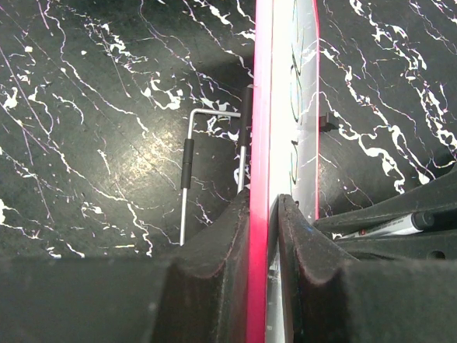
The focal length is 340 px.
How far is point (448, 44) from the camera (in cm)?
50.4
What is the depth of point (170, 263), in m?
0.037
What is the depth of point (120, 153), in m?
0.342
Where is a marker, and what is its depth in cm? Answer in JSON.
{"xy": [416, 222], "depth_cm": 19.2}
